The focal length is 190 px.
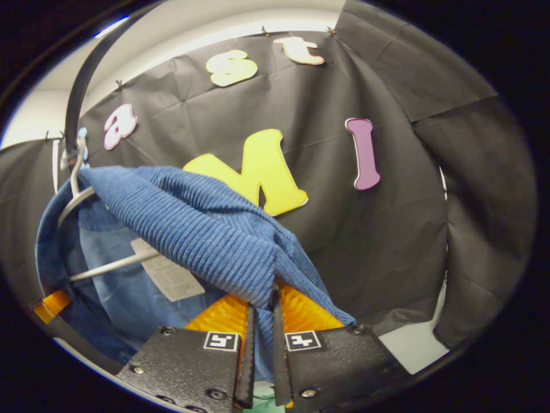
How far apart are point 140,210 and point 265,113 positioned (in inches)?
23.84

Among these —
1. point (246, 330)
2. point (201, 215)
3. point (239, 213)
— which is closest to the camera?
point (246, 330)

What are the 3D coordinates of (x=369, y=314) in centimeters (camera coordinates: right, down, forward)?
(55.8, 68.7, 77.9)

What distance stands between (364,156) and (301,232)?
40.3cm

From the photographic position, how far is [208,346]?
0.050 m

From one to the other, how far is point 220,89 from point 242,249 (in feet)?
2.350

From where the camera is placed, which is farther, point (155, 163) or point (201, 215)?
point (155, 163)

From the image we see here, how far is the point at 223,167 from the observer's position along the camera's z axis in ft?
1.837

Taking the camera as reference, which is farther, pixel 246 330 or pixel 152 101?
pixel 152 101

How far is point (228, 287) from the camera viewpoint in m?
0.097

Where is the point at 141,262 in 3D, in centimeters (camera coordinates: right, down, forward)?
(-12.6, 6.0, 13.4)

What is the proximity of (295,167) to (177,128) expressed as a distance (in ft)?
1.495

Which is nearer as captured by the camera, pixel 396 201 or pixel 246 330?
pixel 246 330

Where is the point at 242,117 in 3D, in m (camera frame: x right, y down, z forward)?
(-0.108, -0.351, 0.560)

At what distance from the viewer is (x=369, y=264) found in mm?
706

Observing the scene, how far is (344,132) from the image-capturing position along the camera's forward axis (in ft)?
1.982

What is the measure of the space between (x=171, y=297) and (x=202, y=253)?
4.47 inches

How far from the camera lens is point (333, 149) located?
0.605 m

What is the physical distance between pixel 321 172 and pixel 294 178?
9.9 centimetres

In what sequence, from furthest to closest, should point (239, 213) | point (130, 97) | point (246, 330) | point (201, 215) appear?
point (130, 97) > point (239, 213) > point (201, 215) > point (246, 330)

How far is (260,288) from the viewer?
0.316ft

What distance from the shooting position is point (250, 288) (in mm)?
96

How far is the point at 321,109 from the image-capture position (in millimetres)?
587
